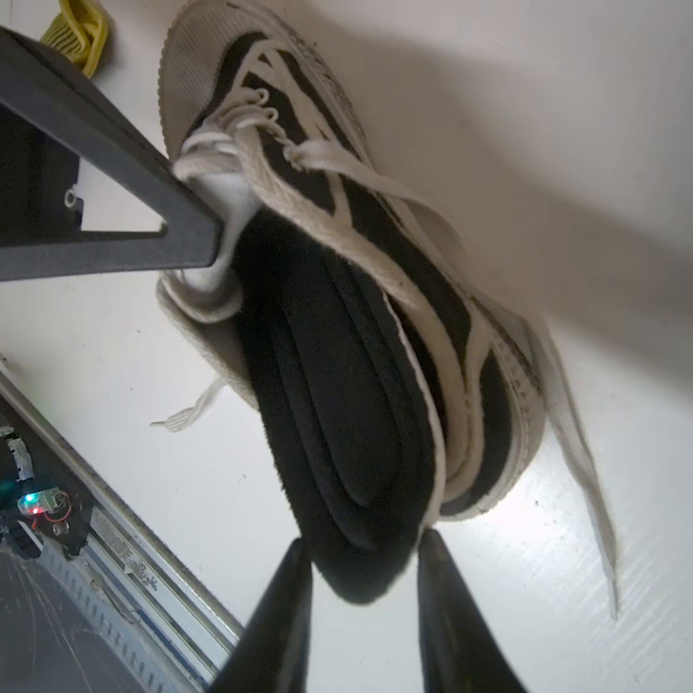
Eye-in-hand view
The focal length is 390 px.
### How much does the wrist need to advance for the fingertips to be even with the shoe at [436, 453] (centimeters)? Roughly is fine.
~1 centimeter

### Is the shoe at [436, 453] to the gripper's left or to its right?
Right

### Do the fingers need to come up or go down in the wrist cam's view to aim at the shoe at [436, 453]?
Up

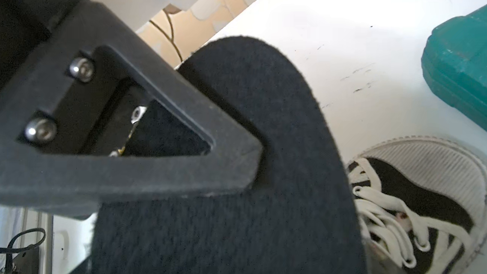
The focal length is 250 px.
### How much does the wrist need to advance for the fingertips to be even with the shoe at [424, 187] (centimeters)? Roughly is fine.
~8 centimeters

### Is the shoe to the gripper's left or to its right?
Right

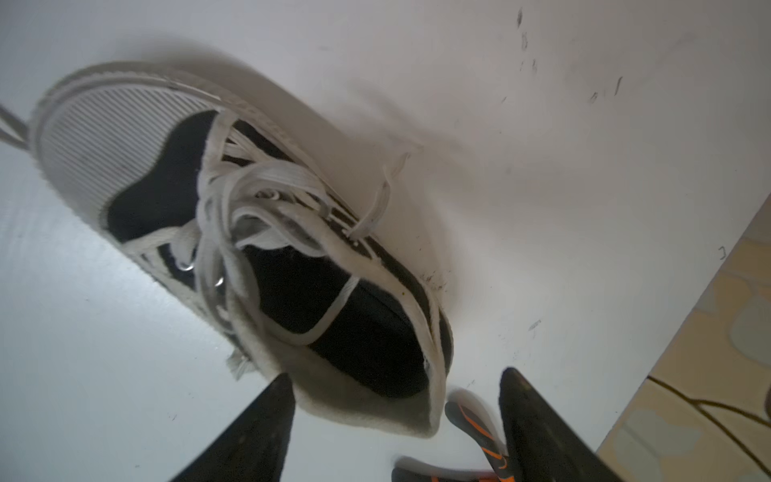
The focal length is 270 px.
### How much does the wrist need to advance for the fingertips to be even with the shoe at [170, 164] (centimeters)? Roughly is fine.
~7 centimeters

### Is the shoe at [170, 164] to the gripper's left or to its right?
Left

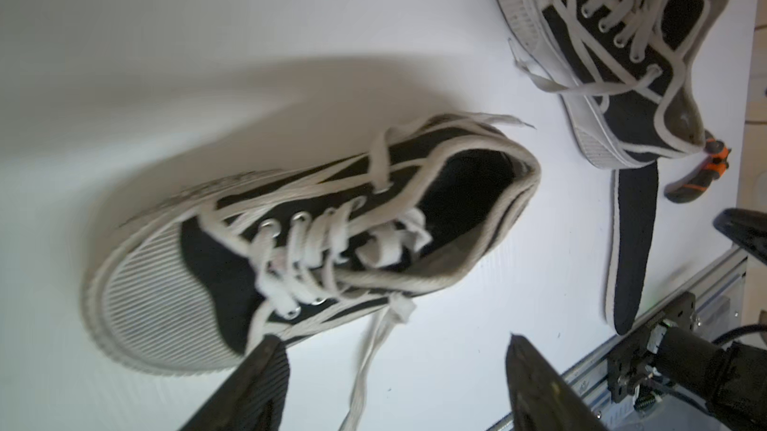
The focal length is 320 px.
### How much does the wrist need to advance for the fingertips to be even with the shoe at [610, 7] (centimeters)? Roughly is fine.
~17 centimeters

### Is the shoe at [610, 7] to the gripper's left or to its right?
Right

